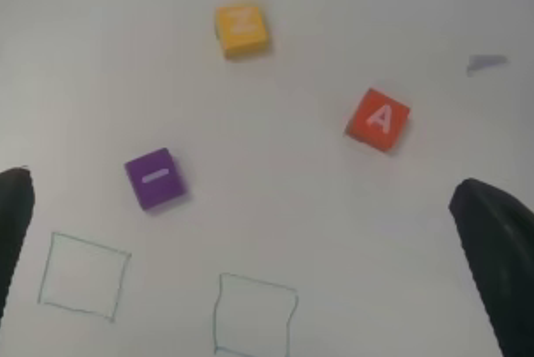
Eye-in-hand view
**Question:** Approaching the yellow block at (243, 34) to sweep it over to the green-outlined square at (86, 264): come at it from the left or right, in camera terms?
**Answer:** right

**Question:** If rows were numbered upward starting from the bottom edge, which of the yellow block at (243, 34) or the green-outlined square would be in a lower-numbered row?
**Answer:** the green-outlined square

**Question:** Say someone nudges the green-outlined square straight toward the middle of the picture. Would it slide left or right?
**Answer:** right

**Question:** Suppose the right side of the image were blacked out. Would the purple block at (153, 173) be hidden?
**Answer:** no

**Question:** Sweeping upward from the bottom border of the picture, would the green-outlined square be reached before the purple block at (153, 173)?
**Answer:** yes

